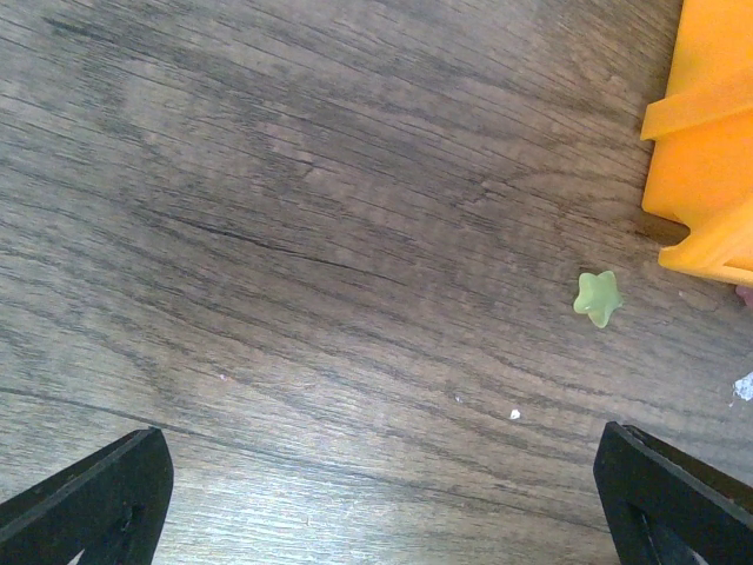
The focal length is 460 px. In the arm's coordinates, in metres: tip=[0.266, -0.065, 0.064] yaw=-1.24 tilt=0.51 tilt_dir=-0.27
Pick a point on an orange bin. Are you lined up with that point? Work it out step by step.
Orange bin: pixel (699, 185)
Where the gripper would land: (330, 391)
Gap right in the image ≈ 0.123 m
Gap up in the image ≈ 0.068 m
Image right, in the arm's axes = (cos(yaw), sin(yaw)) = (cos(-1.24), sin(-1.24)) = (0.325, -0.946)
Image up, in the arm's axes = (-sin(yaw), cos(yaw)) = (0.946, 0.325)
Move = gap right × image right + gap up × image up = 0.123 × (0.325, -0.946) + 0.068 × (0.946, 0.325) = (0.104, -0.094) m
New position = tip + move = (0.266, -0.065) + (0.104, -0.094) = (0.370, -0.159) m
Distance to move = √(0.104² + (-0.094)²) = 0.140 m
Lined up (within 0.02 m)? 0.140 ≥ 0.02, so no
